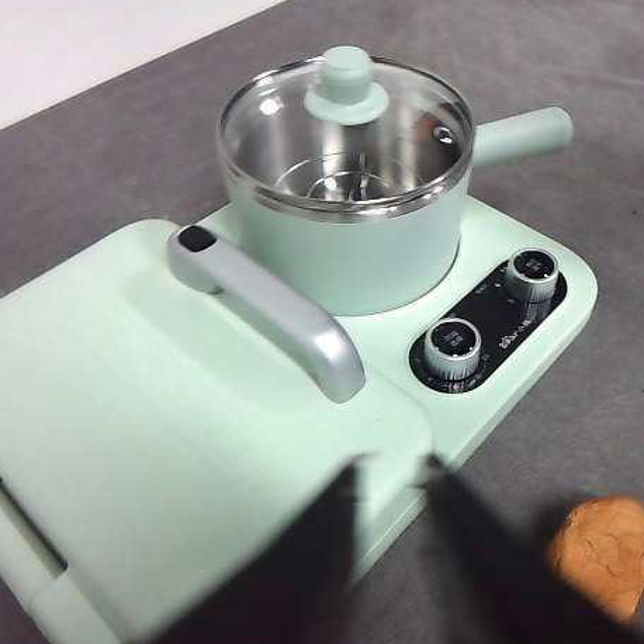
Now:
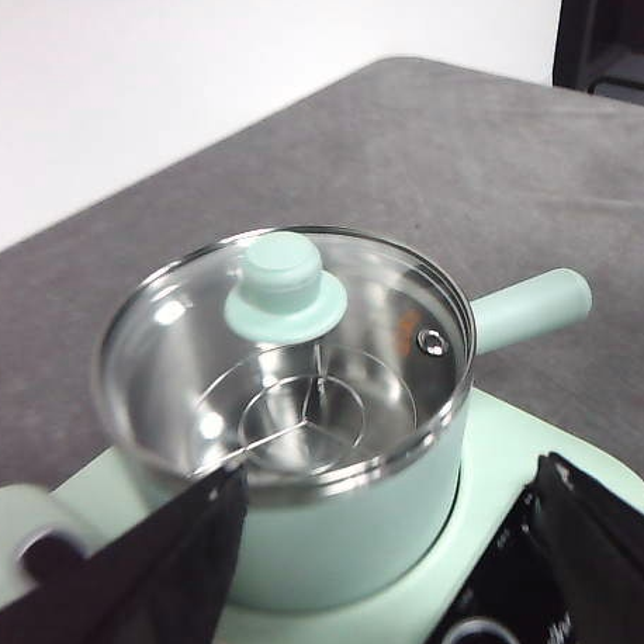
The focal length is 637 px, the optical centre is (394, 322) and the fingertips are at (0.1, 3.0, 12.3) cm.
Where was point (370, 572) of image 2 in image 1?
[388, 292]
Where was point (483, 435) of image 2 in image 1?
[477, 229]
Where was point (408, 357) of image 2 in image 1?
[424, 158]
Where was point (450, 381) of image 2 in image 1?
[453, 161]
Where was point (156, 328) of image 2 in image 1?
[261, 115]
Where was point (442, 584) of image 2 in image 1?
[435, 309]
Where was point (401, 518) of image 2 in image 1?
[411, 256]
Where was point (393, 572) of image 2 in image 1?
[404, 299]
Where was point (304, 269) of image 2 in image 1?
[361, 70]
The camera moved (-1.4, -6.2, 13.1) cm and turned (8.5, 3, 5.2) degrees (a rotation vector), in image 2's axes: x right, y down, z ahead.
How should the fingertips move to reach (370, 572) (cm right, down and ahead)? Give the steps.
Same point in image 1: (388, 292)
Lens distortion: small
Corrected for the turn = (388, 292) rotated by (-8.5, -3, -5.2) degrees = (356, 389)
Shift in y = 389 − 572 = -183 px
Pixels from centre = 389 − 322 = 67 px
Depth = (focal length × move down − pixels from centre × move ahead) / shift = (637 × (-6.2) − 67 × 13.1) / (-183) = (-3949.4 − 877.7) / (-183) = -4827.1 / (-183) = 26.4 cm
Right of the camera = (x − centre x) × depth / focal length = (370 − 394) × 26.4 / 637 = -1.0 cm
Down from the camera = (y − centre y) × depth / focal length = (572 − 322) × 26.4 / 637 = 10.4 cm
From the fingertips = (right, down, depth) − fingertips = (-1.0, 10.4, 26.4) − (0.1, 3.0, 12.3) = (-1.1, 7.4, 14.1) cm
Between the fingers? no
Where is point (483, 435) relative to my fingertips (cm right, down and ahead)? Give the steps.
Same point in image 1: (477, 229)
Lens distortion: small
Corrected for the turn = (477, 229) rotated by (-8.5, -3, -5.2) degrees = (438, 319)
Shift in y = 319 − 435 = -116 px
Pixels from centre = 319 − 322 = -3 px
Depth = (focal length × move down − pixels from centre × move ahead) / shift = (637 × (-6.2) − (-3) × 13.1) / (-116) = (-3949.4 − (-39.3)) / (-116) = -3910.1 / (-116) = 33.7 cm
Right of the camera = (x − centre x) × depth / focal length = (483 − 394) × 33.7 / 637 = 4.7 cm
Down from the camera = (y − centre y) × depth / focal length = (435 − 322) × 33.7 / 637 = 6.0 cm
From the fingertips = (right, down, depth) − fingertips = (4.7, 6.0, 33.7) − (0.1, 3.0, 12.3) = (4.6, 3.0, 21.4) cm
Between the fingers? no
